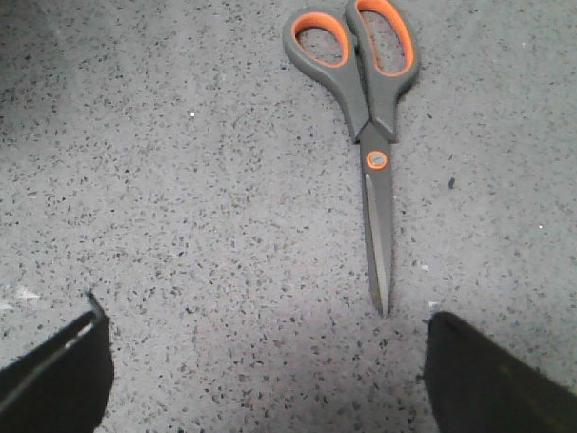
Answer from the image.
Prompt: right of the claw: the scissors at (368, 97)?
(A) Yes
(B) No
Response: (A)

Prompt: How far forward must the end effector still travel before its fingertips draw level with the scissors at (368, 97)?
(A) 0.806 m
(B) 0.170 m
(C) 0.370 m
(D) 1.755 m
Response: (B)

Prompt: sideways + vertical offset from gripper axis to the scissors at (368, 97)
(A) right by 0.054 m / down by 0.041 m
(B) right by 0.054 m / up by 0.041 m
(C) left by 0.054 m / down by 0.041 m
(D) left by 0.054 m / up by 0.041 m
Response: (B)

